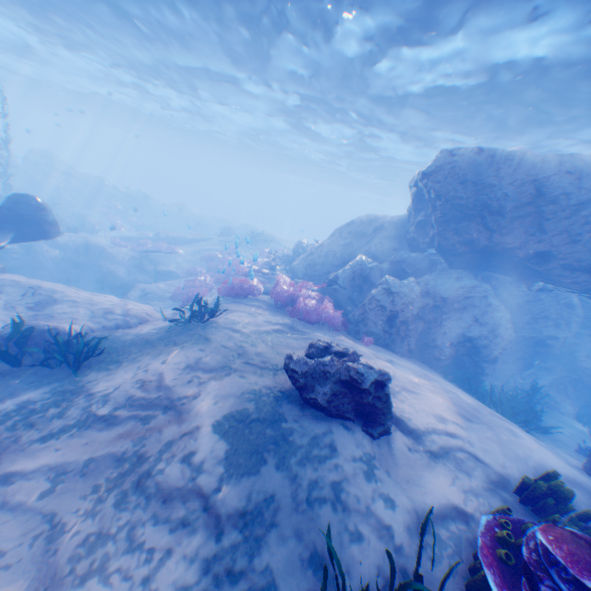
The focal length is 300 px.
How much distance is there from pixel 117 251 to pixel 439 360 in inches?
804

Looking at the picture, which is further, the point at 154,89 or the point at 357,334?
the point at 154,89

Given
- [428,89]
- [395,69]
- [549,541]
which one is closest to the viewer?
[549,541]

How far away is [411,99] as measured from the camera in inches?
634

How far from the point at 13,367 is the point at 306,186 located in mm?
68506

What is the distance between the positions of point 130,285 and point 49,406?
49.7 ft

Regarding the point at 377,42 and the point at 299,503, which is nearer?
the point at 299,503

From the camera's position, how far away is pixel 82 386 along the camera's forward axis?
594 centimetres

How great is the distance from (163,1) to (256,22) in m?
4.22

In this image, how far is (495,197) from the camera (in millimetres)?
9031

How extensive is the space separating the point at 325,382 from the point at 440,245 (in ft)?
27.4

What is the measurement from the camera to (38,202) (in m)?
11.3

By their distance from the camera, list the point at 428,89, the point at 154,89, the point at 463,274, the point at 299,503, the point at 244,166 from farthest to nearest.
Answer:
1. the point at 244,166
2. the point at 154,89
3. the point at 428,89
4. the point at 463,274
5. the point at 299,503

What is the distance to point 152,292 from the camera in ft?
54.9

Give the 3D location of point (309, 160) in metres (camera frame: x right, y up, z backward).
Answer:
(1.88, 17.78, -38.84)

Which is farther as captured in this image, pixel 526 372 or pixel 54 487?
pixel 526 372

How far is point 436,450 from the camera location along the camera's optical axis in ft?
17.1

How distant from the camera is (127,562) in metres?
3.41

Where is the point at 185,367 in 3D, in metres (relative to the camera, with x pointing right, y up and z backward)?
(-2.27, -1.47, -6.08)

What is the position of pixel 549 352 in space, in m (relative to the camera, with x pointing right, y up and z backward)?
(10.98, -2.45, -12.75)

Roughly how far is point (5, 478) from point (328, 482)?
15.1ft

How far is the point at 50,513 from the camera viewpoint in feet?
12.4

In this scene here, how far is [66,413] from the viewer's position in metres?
5.22
